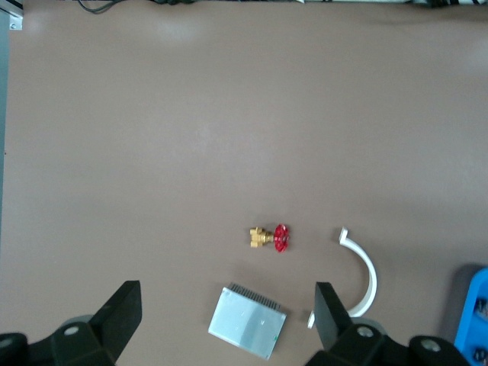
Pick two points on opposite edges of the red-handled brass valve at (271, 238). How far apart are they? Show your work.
True span: about 7.1 cm
Opposite edges: (251, 238), (288, 238)
Span in pixels = 288 - 251 = 37 px
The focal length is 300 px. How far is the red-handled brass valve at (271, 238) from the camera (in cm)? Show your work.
Depth = focal length * true span / span in pixels = 300 * 7.1 / 37 = 57.6 cm
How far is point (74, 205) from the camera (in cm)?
66.8
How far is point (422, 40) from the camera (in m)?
0.516
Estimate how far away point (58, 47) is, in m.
0.656
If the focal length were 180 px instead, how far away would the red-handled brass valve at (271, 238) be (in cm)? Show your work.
Depth = focal length * true span / span in pixels = 180 * 7.1 / 37 = 34.5 cm
